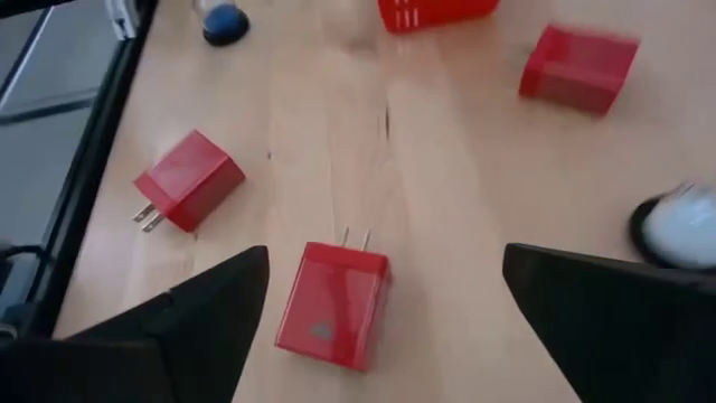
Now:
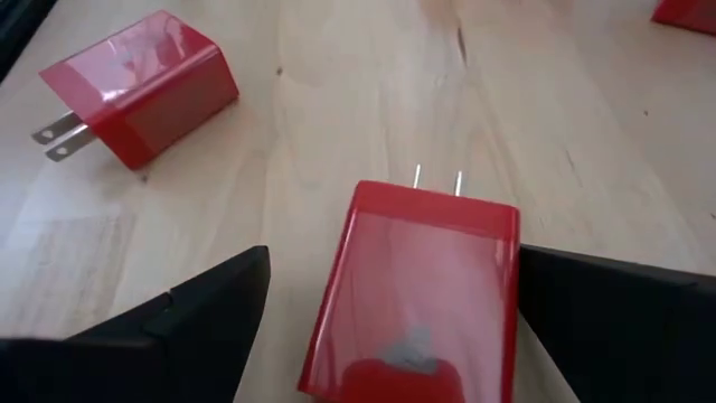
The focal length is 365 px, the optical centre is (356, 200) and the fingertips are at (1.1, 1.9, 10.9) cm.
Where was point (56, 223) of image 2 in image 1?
[152, 267]
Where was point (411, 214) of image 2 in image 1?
[333, 261]
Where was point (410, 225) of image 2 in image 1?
[332, 267]
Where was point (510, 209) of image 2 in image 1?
[381, 257]
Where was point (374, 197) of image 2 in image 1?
[315, 252]
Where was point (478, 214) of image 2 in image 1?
[367, 261]
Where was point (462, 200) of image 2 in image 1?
[361, 253]
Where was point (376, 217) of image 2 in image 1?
[315, 264]
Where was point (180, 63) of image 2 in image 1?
[208, 171]
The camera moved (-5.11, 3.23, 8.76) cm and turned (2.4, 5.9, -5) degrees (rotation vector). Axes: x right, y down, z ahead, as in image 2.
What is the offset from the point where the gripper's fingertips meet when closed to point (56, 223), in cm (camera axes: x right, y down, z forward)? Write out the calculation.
In image 1: (152, 267)
Lens distortion: small
Corrected for the turn = (152, 267) rotated by (-2.4, -5.9, 5) degrees = (91, 267)
Disparity in y = 267 - 223 = 44 px
Pixels from centre = 267 - 200 = 67 px
Depth = (focal length * move down - pixels from centre * move ahead) / disparity = (365 * 3.23 - 67 * 8.76) / 44 = (1178.95 - 586.92) / 44 = 592.03 / 44 = 13.5 cm
Right of the camera: about -11.3 cm
Down from the camera: about 0.9 cm
Offset = (right, down, depth) - fingertips = (-11.3, 0.9, 13.5) - (1.1, 1.9, 10.9) = (-12.4, -1.0, 2.6) cm
Between the fingers? no
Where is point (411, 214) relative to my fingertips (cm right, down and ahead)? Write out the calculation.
In image 1: (333, 261)
Lens distortion: small
Corrected for the turn = (333, 261) rotated by (-2.4, -5.9, 5) degrees = (289, 274)
Disparity in x = 289 - 411 = -122 px
Pixels from centre = 289 - 356 = -67 px
Depth = (focal length * move right - pixels from centre * move ahead) / disparity = (365 * (-5.11) - (-67) * 8.76) / (-122) = (-1865.15 - (-586.92)) / (-122) = -1278.23 / (-122) = 10.5 cm
Right of the camera = (x - centre x) * depth / focal length = (411 - 356) * 10.5 / 365 = 1.6 cm
Down from the camera = (y - centre y) * depth / focal length = (214 - 200) * 10.5 / 365 = 0.4 cm
Offset = (right, down, depth) - fingertips = (1.6, 0.4, 10.5) - (1.1, 1.9, 10.9) = (0.5, -1.5, -0.4) cm
Between the fingers? maybe
